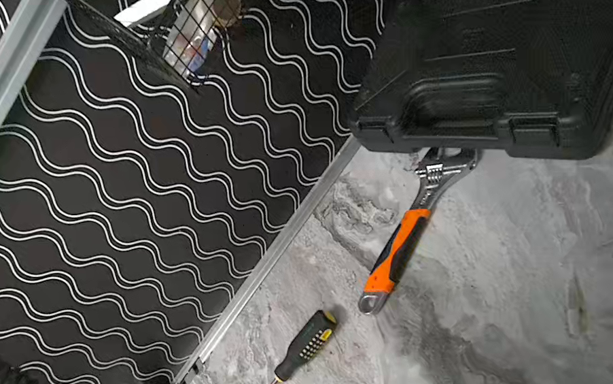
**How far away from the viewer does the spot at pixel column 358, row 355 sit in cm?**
49.4 cm

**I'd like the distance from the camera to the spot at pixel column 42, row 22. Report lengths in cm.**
37.8 cm

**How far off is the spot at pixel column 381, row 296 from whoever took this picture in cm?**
50.5 cm

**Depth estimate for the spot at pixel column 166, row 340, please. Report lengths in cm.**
62.2 cm

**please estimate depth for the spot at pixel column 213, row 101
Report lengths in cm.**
54.5 cm

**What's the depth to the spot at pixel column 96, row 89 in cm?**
45.1 cm

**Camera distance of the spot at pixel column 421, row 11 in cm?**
58.2 cm

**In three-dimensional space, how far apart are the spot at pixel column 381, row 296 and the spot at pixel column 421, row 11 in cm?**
30.2 cm

